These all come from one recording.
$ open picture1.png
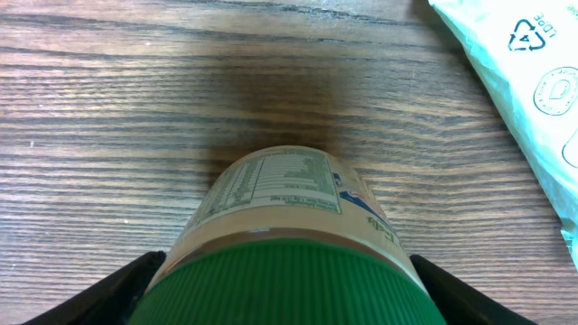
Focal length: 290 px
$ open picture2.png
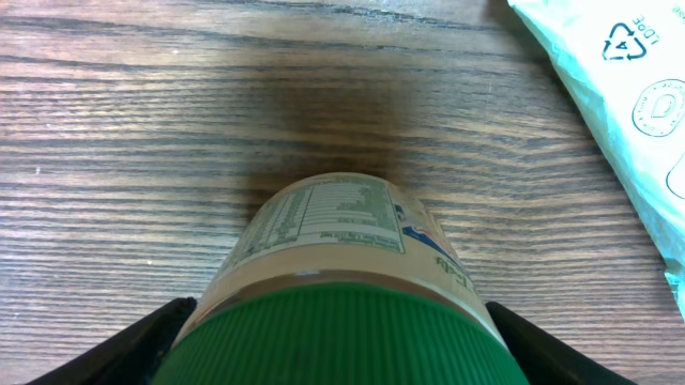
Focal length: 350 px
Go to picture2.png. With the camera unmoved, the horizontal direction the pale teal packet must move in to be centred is left.
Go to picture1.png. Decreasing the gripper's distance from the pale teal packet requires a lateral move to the right.
